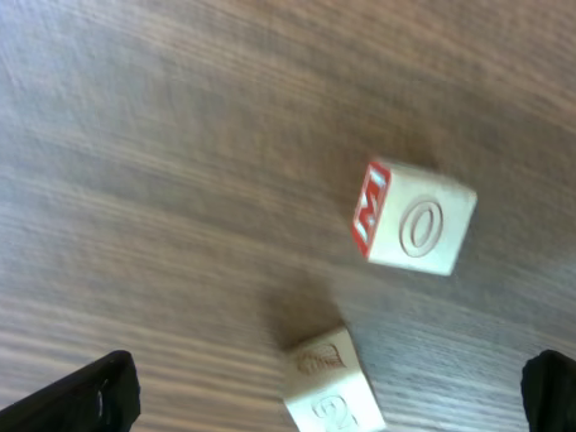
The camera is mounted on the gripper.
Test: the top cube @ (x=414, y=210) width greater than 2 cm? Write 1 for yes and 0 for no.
1
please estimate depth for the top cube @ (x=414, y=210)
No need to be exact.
Estimated at 13 cm.
